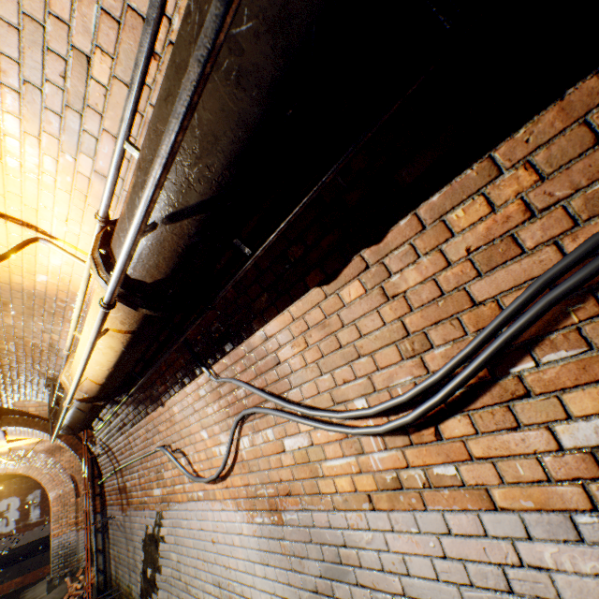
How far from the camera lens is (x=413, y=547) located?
142 centimetres

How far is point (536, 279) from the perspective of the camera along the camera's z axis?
39.4 inches

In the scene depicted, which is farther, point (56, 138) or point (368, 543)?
point (56, 138)

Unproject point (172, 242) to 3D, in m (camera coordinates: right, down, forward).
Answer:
(-0.50, -0.23, 1.19)

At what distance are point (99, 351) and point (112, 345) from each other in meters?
0.18

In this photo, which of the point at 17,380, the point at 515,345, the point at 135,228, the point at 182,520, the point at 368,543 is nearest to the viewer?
the point at 135,228

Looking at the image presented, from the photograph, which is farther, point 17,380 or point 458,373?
point 17,380

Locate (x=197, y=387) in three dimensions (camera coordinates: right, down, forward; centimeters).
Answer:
(-99, 86, 293)

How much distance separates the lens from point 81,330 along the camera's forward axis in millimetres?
3465

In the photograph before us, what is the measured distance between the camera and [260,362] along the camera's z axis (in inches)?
86.6

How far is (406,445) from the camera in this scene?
1.44 meters

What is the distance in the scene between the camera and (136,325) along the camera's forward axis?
173 cm

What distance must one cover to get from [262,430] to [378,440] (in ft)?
3.44

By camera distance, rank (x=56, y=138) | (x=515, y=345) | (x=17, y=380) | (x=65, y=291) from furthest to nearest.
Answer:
(x=17, y=380)
(x=65, y=291)
(x=56, y=138)
(x=515, y=345)

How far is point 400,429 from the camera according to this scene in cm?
146

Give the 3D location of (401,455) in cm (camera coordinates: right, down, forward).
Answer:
(50, 76, 146)

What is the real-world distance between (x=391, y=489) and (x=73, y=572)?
1440 centimetres

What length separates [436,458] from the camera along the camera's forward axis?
1337 mm

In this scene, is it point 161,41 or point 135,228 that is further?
point 161,41

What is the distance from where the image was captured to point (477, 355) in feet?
3.93

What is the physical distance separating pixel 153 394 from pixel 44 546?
85.7 feet

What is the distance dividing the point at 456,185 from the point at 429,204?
11 centimetres

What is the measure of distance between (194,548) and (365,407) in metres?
3.18
